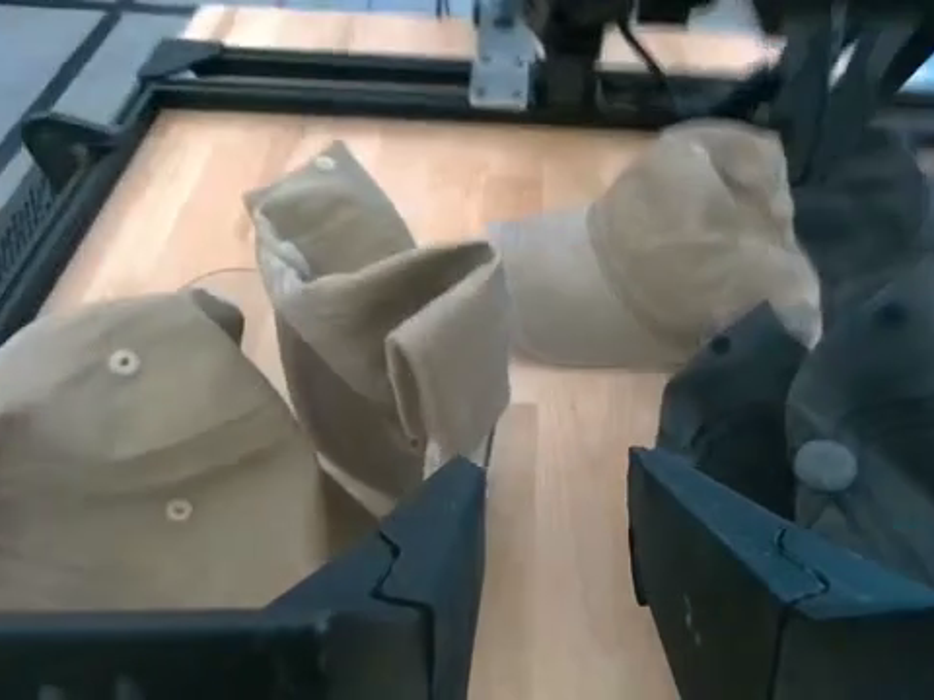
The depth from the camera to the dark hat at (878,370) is 21.8 cm.
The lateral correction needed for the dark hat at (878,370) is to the right.
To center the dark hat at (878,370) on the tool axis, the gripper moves 12.3 cm right and 2.3 cm down.
